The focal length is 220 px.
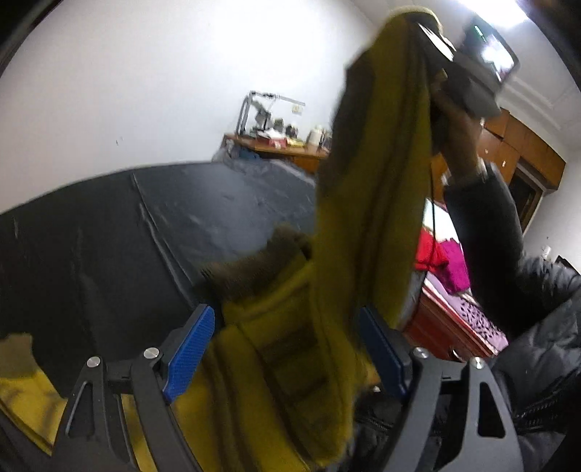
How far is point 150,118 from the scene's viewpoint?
1.235m

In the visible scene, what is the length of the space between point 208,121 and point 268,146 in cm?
56.6

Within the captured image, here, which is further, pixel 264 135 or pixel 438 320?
pixel 264 135

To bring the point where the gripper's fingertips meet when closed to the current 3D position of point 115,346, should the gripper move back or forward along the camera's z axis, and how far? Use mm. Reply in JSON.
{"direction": "forward", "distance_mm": 28}

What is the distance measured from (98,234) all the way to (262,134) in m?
1.798

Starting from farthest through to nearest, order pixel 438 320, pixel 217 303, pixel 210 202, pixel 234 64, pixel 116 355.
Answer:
pixel 234 64
pixel 438 320
pixel 210 202
pixel 217 303
pixel 116 355

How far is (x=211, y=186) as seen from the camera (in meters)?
0.500

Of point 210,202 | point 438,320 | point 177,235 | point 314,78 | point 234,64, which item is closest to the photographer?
point 177,235

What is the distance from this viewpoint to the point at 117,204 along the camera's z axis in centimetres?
34.4

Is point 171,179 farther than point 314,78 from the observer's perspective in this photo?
No

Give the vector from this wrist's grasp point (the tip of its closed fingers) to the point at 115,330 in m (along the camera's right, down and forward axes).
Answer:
(-0.177, 0.051, 0.041)

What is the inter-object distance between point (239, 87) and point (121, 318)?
6.626ft

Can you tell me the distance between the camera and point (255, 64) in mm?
1482

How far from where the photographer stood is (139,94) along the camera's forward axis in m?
1.054

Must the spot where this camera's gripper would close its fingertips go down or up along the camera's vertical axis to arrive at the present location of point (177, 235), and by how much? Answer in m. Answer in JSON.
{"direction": "up", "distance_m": 0.054}

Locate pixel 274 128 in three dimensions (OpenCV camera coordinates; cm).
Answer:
(-10.7, -121.6, 204.4)

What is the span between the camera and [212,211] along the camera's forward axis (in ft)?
1.339

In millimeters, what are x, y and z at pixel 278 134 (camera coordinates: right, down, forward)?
(-63, -1044, 1874)

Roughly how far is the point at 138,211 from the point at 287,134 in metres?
2.133

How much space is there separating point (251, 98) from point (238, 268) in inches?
77.45

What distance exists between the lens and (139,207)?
35.4 centimetres

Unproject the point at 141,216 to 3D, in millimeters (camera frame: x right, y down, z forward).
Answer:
(-254, -57, 334)

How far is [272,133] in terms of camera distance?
6.153 ft

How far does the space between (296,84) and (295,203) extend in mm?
2106

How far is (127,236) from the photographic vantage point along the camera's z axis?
286 millimetres

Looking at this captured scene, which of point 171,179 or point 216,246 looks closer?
point 216,246

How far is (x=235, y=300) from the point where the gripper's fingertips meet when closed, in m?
0.135
